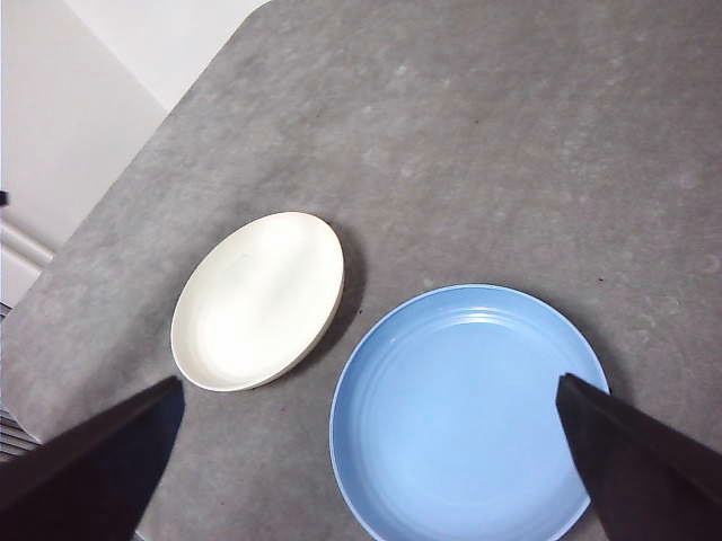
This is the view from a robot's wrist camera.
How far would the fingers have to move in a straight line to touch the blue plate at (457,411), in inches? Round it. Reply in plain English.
The Euclidean distance from the gripper fingertips to the blue plate at (457,411) is 11 in.
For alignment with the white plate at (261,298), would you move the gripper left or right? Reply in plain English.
The white plate at (261,298) lies to the gripper's left.
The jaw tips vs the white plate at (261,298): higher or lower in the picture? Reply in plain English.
In the picture, the jaw tips appear lower than the white plate at (261,298).
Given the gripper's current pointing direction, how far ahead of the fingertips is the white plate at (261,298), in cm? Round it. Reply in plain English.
The white plate at (261,298) lies ahead of the gripper tips, along the gripper axis, by 38 cm.
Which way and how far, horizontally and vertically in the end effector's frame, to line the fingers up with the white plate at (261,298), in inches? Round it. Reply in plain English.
The alignment correction needed for the white plate at (261,298) in gripper coordinates is 4 in left and 6 in down.
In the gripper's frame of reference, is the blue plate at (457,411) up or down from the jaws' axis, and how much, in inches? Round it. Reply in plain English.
In the gripper's frame, the vertical correction needed to align with the blue plate at (457,411) is 6 in down.
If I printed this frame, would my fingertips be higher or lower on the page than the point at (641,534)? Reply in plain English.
The fingertips are higher in the frame.
